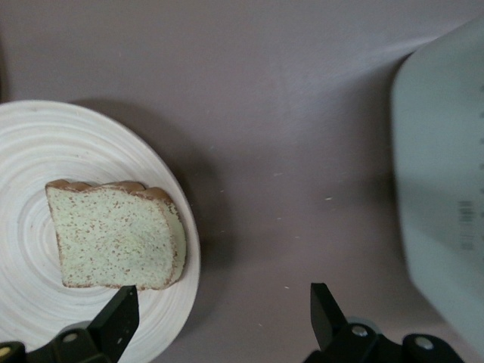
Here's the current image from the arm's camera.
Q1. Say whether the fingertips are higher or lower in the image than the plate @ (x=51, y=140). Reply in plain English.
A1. The fingertips are lower in the image.

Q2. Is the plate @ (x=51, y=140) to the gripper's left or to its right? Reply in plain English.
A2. Left, as far as I can tell.

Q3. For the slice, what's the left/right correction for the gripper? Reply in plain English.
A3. 11.2 cm to the left, more or less.

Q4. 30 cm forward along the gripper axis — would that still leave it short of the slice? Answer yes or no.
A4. no

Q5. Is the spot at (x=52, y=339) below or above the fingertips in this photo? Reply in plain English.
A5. In the photo, the spot at (x=52, y=339) is below the fingertips.

